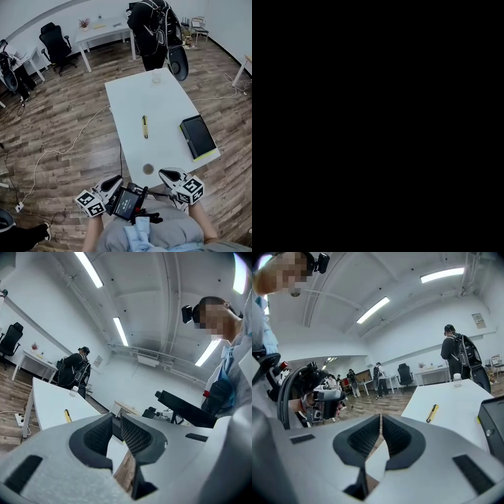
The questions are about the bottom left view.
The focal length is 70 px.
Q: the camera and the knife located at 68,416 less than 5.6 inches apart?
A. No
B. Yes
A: A
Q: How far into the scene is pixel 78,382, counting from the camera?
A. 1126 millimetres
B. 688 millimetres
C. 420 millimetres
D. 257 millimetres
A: A
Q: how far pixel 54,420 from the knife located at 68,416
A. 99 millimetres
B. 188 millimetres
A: A
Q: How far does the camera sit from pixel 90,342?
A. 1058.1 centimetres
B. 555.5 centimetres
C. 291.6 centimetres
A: C
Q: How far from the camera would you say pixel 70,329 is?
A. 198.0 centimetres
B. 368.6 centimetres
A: A
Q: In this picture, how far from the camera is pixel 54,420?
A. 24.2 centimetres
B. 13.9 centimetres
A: A
